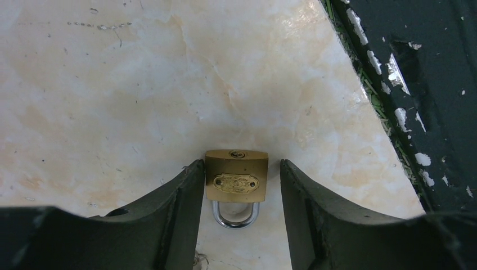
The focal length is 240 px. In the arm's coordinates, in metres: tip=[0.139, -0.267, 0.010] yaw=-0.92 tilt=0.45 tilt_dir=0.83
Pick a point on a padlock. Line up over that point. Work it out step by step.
Padlock: pixel (235, 167)
Going straight down, the gripper lands at: (242, 166)
Error right in the image ≈ -0.003 m
Error up in the image ≈ 0.004 m
Image right, in the arm's axes = (cos(yaw), sin(yaw)) = (cos(-0.92), sin(-0.92)) = (0.606, -0.796)
Image up, in the arm's axes = (-sin(yaw), cos(yaw)) = (0.796, 0.606)
Move = error right × image right + error up × image up = -0.003 × (0.606, -0.796) + 0.004 × (0.796, 0.606) = (0.001, 0.005) m
Goal = tip + move = (0.139, -0.267) + (0.001, 0.005) = (0.140, -0.262) m
Length of the move = √(0.001² + 0.005²) = 0.005 m
Lined up before moving (within 0.02 m)? 0.005 < 0.02, so yes
